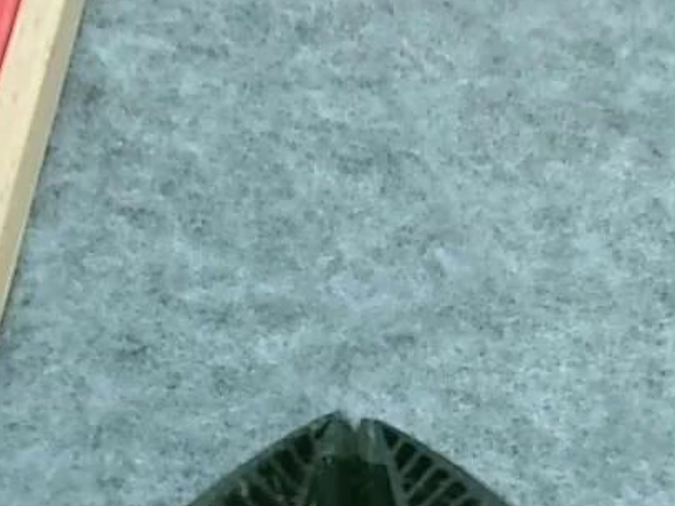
<question>what is distance of point <500, 412> to the camera</question>
<answer>15 centimeters.</answer>
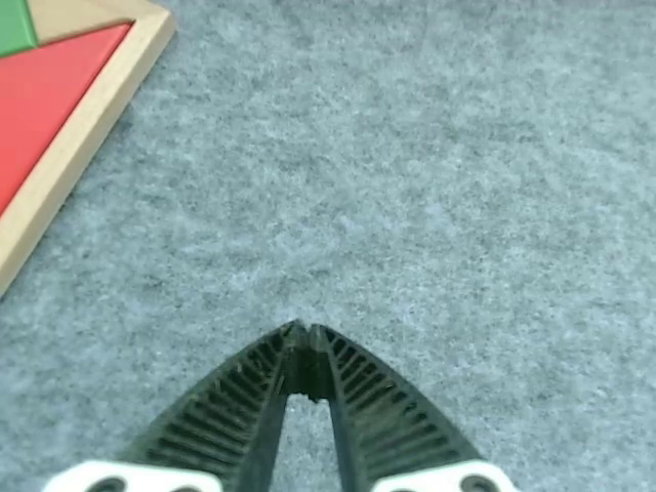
<question>what is distance of point <181, 129> to the camera</question>
<answer>17 centimeters.</answer>
